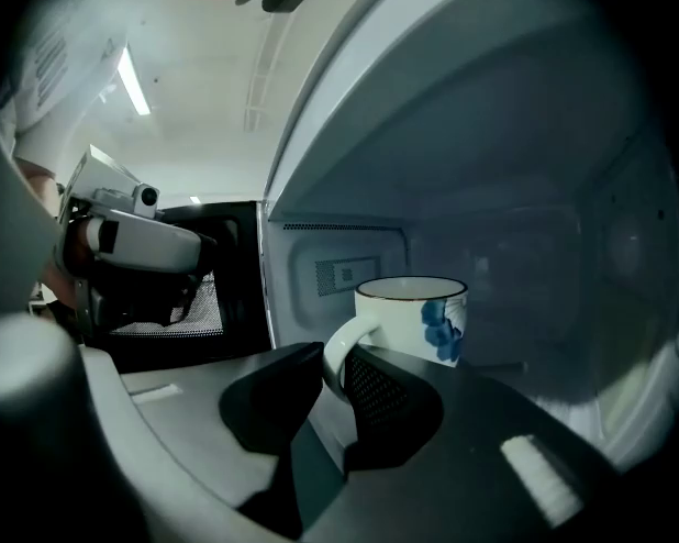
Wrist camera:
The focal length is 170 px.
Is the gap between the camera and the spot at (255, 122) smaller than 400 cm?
Yes.

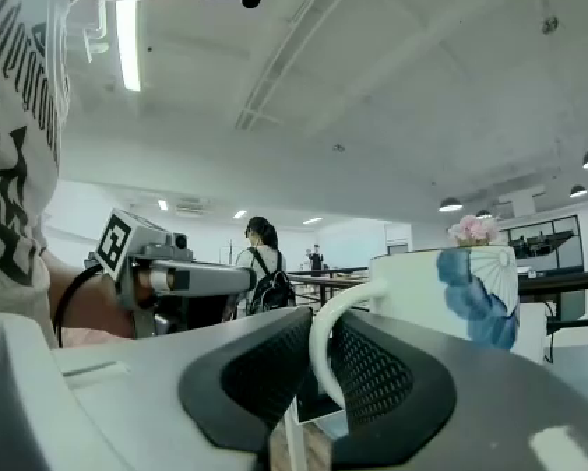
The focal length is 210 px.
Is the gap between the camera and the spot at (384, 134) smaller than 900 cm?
Yes.

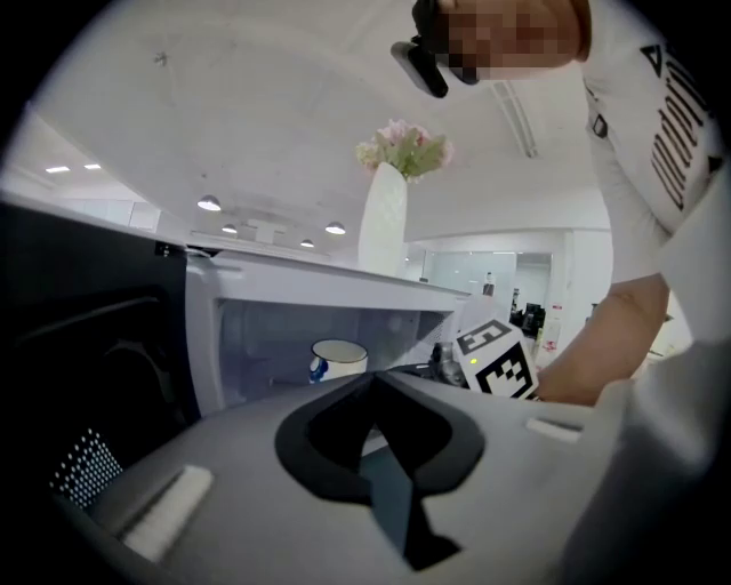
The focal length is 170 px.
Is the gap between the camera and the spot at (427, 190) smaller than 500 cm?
Yes.

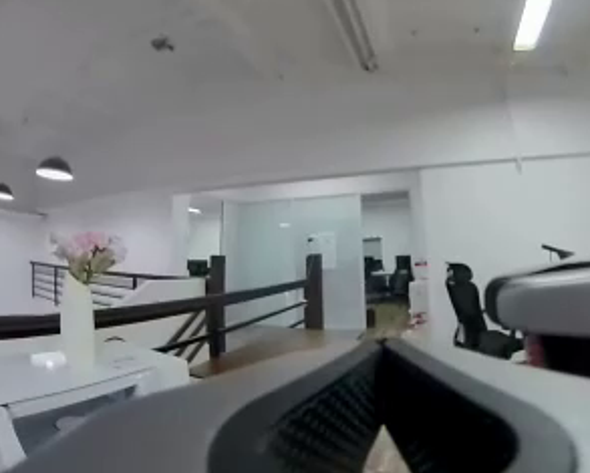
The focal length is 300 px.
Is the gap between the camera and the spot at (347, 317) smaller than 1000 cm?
Yes.

